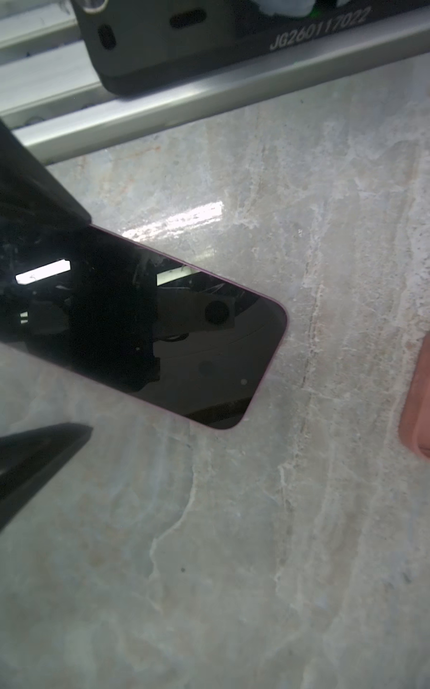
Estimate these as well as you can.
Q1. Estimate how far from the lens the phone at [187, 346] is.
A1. 125 millimetres

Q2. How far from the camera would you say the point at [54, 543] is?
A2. 136 millimetres

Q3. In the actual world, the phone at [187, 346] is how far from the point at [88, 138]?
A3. 113 millimetres

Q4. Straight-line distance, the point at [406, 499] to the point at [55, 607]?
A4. 197 millimetres

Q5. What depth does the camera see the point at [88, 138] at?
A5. 120 millimetres

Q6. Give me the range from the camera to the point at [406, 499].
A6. 134 millimetres

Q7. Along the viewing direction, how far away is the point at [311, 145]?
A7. 120 millimetres

